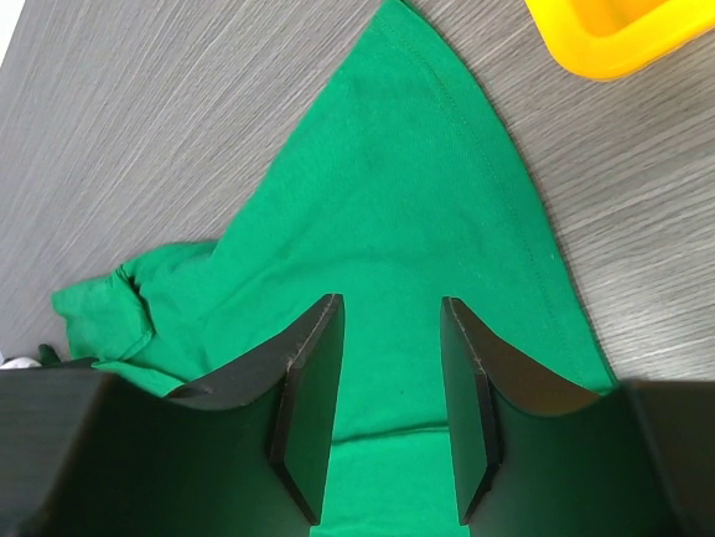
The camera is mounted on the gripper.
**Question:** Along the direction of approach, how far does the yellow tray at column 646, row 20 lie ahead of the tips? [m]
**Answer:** About 0.056 meters

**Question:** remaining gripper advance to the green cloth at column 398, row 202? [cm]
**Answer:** About 11.2 centimeters

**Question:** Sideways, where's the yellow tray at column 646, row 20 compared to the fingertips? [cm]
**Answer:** Right: 7.3 centimeters

